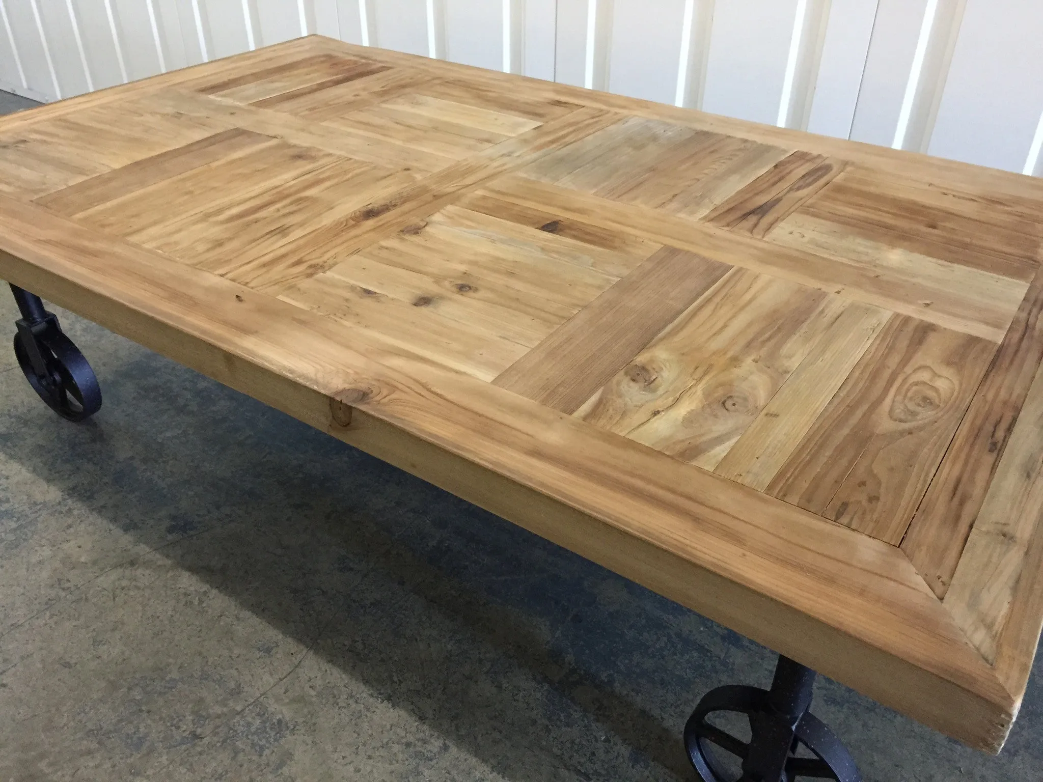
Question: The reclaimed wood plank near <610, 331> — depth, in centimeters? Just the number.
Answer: 115

